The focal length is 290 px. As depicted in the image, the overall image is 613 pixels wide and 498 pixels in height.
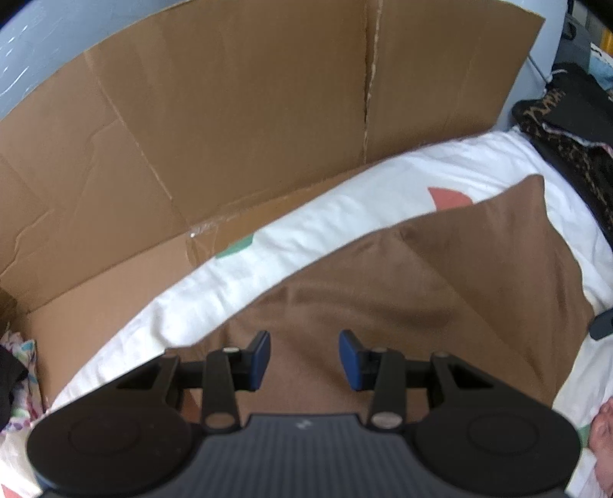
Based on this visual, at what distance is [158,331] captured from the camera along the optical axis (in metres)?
0.21

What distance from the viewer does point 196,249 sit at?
0.28 metres

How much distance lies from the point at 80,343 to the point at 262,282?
234 millimetres

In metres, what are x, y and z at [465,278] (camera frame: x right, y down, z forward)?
(0.130, 0.005, 0.204)

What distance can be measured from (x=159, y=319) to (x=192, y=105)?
17.5 centimetres

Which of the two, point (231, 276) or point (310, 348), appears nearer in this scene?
point (310, 348)

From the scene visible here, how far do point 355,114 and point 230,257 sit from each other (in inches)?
6.81

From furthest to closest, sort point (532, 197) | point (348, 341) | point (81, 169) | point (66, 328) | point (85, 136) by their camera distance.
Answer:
1. point (66, 328)
2. point (532, 197)
3. point (81, 169)
4. point (85, 136)
5. point (348, 341)

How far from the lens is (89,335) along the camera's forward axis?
24.6 centimetres

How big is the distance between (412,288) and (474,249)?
0.07 meters

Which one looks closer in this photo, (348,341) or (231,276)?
(348,341)

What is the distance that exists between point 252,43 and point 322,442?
22.0 centimetres

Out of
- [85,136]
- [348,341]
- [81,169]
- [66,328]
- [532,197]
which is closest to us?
[348,341]

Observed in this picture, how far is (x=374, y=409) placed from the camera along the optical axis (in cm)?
6.3

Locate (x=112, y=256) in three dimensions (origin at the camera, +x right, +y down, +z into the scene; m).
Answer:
(-0.220, -0.017, 0.272)

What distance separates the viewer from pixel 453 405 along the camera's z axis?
0.199ft

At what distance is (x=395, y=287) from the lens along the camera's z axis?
20.7cm

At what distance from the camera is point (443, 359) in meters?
0.09

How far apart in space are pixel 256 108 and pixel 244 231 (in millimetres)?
121

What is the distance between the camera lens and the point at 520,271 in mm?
202

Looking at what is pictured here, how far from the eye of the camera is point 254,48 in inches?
5.94

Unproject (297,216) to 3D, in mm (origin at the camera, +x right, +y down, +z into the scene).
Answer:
(-7, -51, 259)

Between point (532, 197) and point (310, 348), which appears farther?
point (532, 197)
